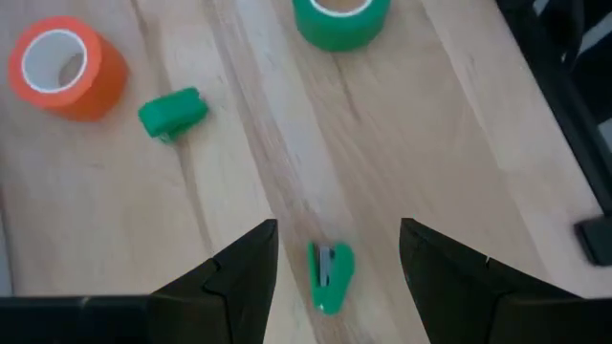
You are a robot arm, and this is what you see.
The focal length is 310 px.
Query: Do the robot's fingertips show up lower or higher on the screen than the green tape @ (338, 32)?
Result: lower
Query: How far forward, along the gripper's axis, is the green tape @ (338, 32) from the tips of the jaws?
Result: 11.0 cm
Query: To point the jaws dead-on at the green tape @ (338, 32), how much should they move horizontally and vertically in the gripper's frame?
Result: right 0.8 cm / up 7.3 cm
